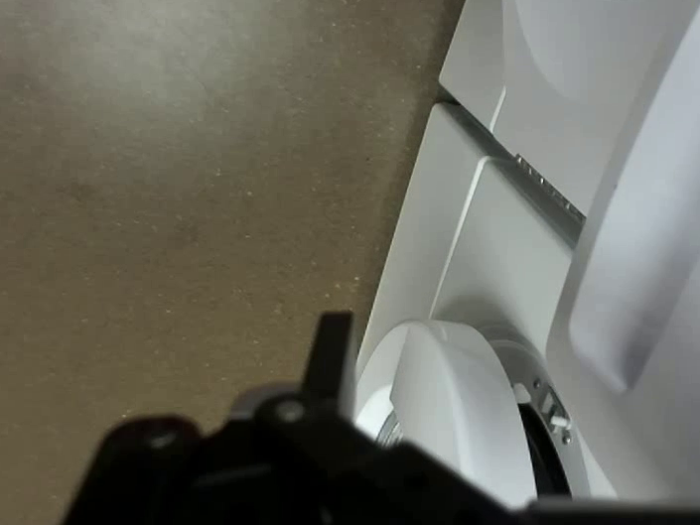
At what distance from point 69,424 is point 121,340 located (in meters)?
0.141

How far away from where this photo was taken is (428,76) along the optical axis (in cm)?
81.1

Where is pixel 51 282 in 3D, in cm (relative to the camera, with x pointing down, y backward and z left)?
(2.3, -88.0, 34.5)

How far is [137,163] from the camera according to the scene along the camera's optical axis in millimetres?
830

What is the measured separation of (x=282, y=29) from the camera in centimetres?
78.2

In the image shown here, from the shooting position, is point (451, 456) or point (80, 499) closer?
point (80, 499)

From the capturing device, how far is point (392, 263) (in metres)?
0.862

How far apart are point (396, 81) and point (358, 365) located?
0.340 metres

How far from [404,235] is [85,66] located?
381 millimetres

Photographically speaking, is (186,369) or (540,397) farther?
(186,369)

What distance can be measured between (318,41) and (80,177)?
0.990 ft

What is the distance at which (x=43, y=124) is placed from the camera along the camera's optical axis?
80.7 centimetres

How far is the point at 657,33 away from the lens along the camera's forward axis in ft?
0.993

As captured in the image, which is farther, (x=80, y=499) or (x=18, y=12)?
(x=18, y=12)

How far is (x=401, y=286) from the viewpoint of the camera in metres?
0.798

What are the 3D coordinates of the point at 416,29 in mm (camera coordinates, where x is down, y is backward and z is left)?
(-255, -790, -73)

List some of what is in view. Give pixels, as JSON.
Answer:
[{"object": "long scooped hollow", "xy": [693, 167]}]

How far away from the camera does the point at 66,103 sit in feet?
2.623
